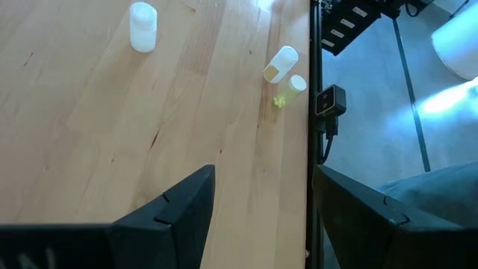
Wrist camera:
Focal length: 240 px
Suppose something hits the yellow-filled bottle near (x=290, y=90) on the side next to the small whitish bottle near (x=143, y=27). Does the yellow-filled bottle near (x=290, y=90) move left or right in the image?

Right.

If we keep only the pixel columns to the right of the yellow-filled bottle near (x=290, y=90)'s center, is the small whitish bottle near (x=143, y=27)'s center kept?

No.

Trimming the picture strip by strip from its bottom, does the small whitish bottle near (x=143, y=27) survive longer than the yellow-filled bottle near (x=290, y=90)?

Yes.

